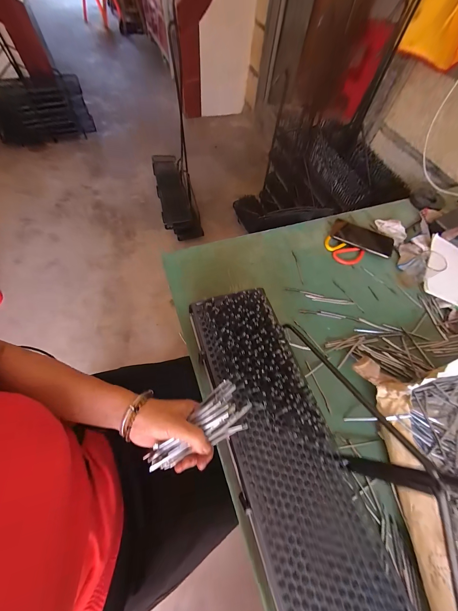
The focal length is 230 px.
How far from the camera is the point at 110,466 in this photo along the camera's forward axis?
36.2 cm

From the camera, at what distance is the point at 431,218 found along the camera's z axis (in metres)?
0.709

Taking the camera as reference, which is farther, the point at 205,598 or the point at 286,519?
the point at 205,598

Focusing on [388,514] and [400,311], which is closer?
[388,514]

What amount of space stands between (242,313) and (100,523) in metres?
0.341

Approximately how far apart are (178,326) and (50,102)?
175.3 centimetres

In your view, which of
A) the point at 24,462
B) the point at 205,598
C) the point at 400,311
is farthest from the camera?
the point at 205,598

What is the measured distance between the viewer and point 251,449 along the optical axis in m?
0.318

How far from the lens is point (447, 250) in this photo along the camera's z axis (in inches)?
24.67

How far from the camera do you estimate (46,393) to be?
0.971 feet

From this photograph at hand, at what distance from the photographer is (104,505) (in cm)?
31.9

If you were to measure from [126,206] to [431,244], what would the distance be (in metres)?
1.639

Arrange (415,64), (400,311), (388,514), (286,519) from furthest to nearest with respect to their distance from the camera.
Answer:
(415,64), (400,311), (388,514), (286,519)

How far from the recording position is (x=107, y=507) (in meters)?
0.324

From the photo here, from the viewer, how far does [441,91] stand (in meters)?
0.844

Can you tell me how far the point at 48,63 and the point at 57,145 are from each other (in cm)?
57.8

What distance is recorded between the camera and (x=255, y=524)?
28.2cm

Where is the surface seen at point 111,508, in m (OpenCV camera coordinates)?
(-0.167, 0.288, 0.329)

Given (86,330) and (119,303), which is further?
(119,303)

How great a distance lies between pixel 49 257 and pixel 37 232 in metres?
0.349

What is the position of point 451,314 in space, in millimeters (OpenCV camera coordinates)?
(532, 22, 553)

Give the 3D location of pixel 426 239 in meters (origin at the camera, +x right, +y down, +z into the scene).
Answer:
(0.540, -0.182, 0.634)

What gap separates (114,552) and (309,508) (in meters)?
0.265
